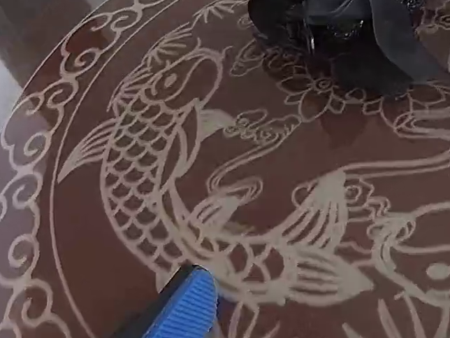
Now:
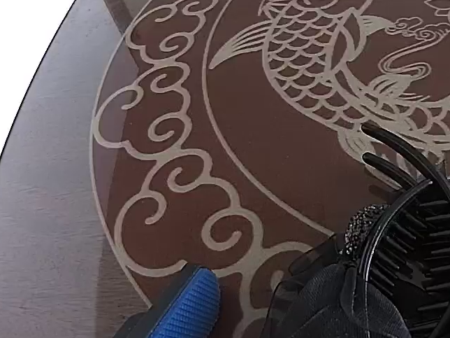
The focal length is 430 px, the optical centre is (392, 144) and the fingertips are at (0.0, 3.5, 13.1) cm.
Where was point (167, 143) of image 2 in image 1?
[21, 270]
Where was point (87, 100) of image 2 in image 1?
out of view
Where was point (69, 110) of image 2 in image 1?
out of view
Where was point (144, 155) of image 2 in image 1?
[5, 280]
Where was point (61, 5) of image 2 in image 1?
out of view
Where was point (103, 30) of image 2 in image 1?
out of view
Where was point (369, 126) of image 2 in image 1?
[186, 267]
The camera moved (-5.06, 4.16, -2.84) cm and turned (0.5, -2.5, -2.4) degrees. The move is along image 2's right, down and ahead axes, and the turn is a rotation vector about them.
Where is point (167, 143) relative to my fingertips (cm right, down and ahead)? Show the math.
Match in image 1: (21, 270)
Lens distortion: too large to triangulate
Estimated depth ≈ 14.2 cm
Right of the camera ≈ -8.2 cm
Down from the camera ≈ 0.0 cm
From the fingertips = (right, down, depth) - fingertips = (-8.2, 0.0, 14.2) - (0.0, 3.5, 13.1) = (-8.2, -3.5, 1.1) cm
Would closing now pinch that exact spot? no
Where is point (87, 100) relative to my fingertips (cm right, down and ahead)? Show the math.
Match in image 1: out of view, so can't triangulate
Estimated depth ≈ 15.7 cm
Right of the camera ≈ -13.7 cm
Down from the camera ≈ -2.0 cm
From the fingertips = (right, down, depth) - fingertips = (-13.7, -2.0, 15.7) - (0.0, 3.5, 13.1) = (-13.7, -5.5, 2.6) cm
Would closing now pinch that exact spot? no
